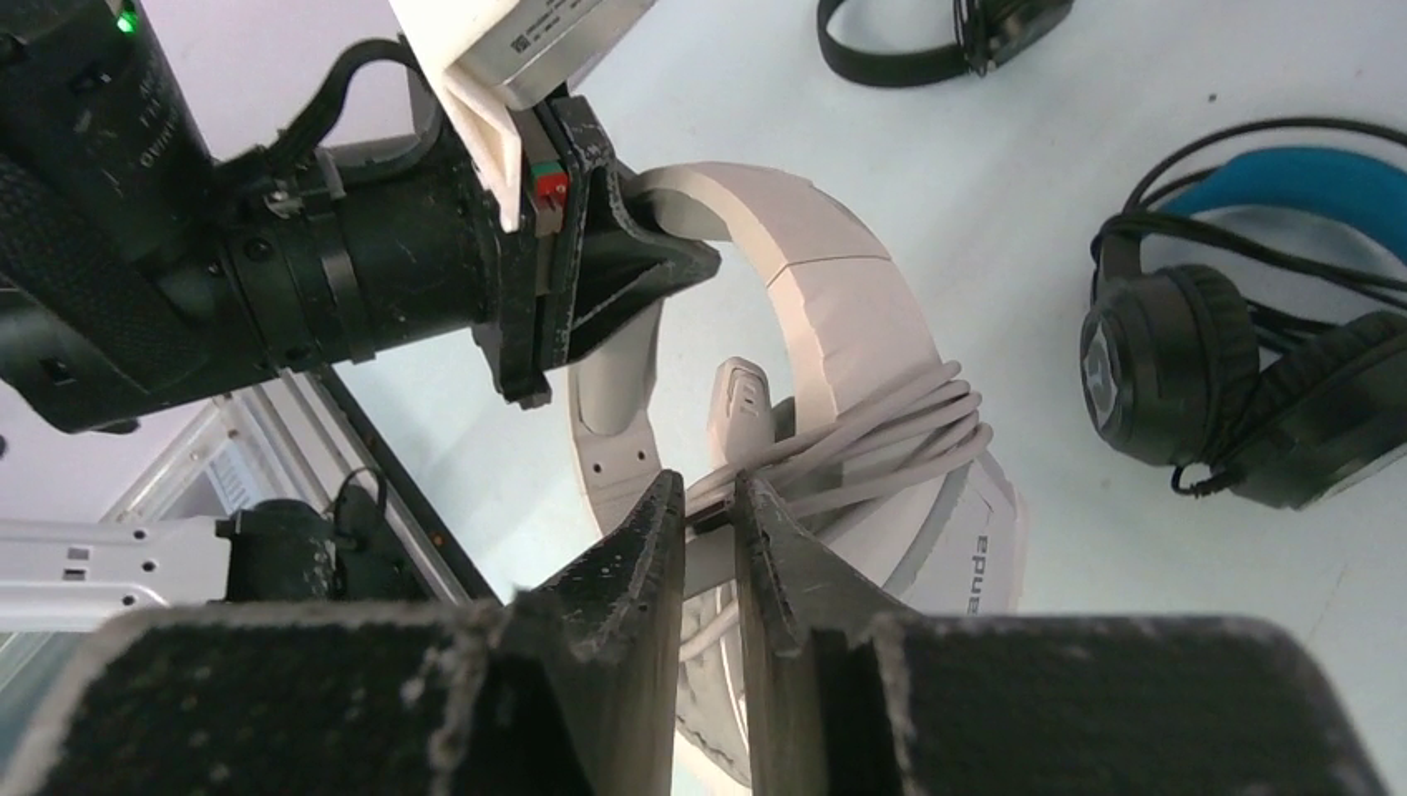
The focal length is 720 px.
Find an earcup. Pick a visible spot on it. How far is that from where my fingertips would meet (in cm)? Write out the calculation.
Where the fingertips would meet: pixel (705, 485), depth ≈ 14.9 cm
Earcup: pixel (1213, 297), depth ≈ 32.1 cm
Ahead = object depth - fingertip depth = 32.1 - 14.9 = 17.2 cm
Right of the fingertips ≈ 22.9 cm
Down from the fingertips ≈ -6.4 cm
Total distance = sqrt(ahead^2 + right^2 + down^2) = sqrt(17.2^2 + 22.9^2 + (-6.4)^2) = 29.3 cm
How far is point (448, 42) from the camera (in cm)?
12.7
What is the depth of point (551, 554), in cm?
50.7
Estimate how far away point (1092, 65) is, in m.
0.48
